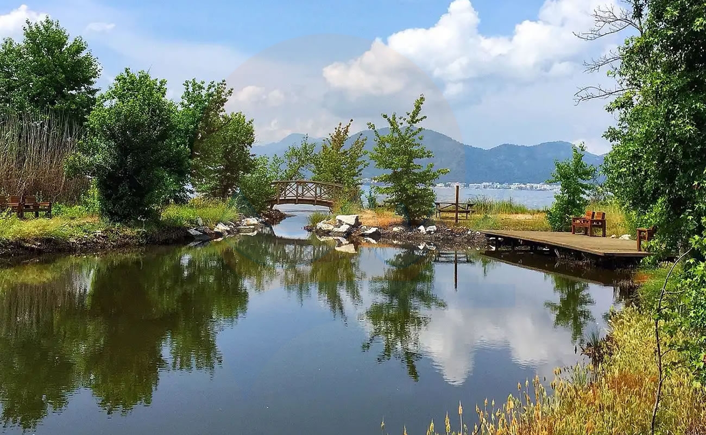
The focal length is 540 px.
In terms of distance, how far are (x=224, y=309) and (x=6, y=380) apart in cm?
386

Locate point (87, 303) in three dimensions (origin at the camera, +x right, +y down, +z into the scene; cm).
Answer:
(-456, 147, 934)

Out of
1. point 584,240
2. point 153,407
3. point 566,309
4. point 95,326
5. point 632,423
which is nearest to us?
point 632,423

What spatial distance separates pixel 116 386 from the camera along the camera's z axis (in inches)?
222

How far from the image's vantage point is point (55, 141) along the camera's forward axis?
21.8m

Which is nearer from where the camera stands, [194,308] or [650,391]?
[650,391]

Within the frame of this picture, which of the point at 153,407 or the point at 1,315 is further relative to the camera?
the point at 1,315

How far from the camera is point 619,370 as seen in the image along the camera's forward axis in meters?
5.44

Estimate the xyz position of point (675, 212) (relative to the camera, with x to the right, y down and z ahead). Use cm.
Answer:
(376, -6, 634)

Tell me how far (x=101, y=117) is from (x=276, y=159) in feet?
48.8

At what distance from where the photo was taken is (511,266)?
1472 centimetres

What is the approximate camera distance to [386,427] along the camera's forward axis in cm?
483

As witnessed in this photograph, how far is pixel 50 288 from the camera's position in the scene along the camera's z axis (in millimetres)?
10359

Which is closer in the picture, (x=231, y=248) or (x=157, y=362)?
(x=157, y=362)

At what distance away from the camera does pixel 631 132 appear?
21.8 ft

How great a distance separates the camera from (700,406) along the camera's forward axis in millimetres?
4266

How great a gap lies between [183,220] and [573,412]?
18052 millimetres

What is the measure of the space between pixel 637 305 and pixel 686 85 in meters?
4.52

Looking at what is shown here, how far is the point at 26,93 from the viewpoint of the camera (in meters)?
23.9

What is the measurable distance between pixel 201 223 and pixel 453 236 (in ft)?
32.7

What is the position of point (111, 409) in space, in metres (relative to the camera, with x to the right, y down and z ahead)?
(-2.28, 1.81, 5.12)

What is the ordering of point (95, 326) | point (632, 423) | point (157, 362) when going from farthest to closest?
point (95, 326)
point (157, 362)
point (632, 423)

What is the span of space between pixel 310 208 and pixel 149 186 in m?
25.9
